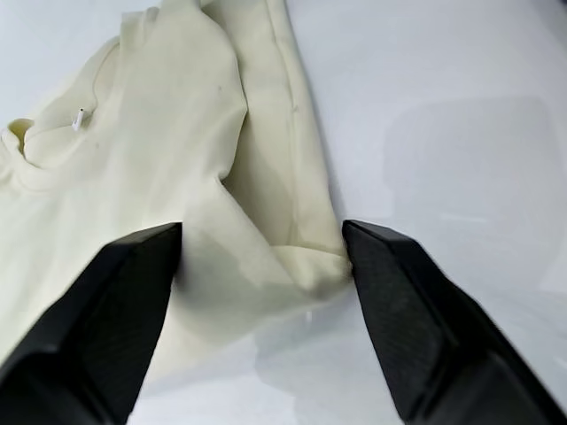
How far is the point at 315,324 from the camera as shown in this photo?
9.0 centimetres

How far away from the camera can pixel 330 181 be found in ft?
0.356

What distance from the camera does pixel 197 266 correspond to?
0.089 m

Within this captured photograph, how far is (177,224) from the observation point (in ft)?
0.294

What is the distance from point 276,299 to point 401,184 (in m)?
0.064

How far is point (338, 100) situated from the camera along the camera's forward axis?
4.71 inches

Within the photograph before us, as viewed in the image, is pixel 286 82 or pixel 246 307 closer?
pixel 246 307

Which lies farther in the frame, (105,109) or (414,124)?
(105,109)

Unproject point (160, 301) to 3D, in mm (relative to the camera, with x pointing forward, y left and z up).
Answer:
(77, 35, -22)

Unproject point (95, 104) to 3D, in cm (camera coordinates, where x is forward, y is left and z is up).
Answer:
(19.1, 13.3, 8.5)

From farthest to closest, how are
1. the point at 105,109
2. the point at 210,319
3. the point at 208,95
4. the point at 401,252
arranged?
the point at 105,109 > the point at 208,95 > the point at 210,319 > the point at 401,252

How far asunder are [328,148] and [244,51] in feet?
0.231

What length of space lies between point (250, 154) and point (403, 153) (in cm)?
6.2

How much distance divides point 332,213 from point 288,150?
0.108 ft

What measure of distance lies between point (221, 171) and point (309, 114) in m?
0.046

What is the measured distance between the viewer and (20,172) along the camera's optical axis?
207mm

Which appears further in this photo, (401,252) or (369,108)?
(369,108)

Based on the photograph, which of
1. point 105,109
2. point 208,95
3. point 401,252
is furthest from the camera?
point 105,109

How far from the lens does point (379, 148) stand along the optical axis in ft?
0.353

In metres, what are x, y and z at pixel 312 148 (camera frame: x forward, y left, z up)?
(0.111, -0.013, 0.032)

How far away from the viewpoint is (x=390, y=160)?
10.5cm

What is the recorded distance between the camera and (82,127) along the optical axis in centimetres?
19.2

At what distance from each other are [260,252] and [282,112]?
2.56 inches
